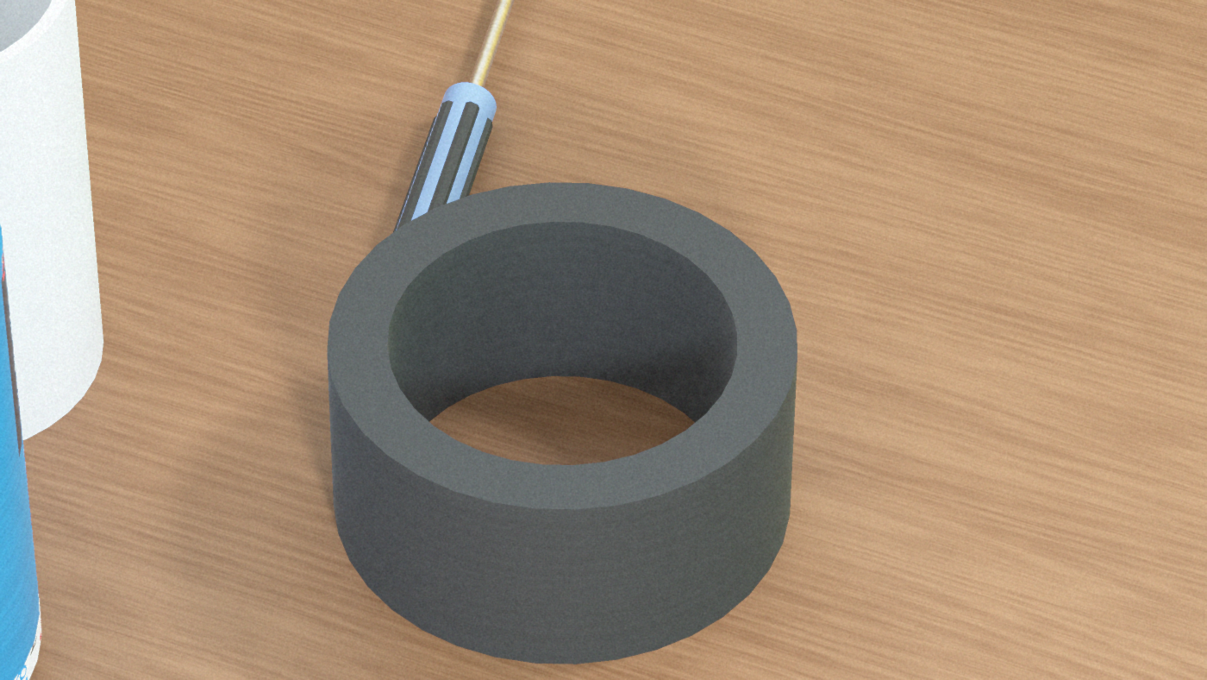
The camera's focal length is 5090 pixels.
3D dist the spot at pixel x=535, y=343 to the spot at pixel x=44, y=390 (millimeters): 111
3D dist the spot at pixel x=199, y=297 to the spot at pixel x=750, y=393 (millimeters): 156
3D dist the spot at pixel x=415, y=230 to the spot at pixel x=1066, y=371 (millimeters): 156
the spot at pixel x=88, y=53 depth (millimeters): 1244
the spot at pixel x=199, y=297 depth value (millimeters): 1182
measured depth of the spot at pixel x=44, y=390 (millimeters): 1143
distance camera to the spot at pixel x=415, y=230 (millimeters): 1128
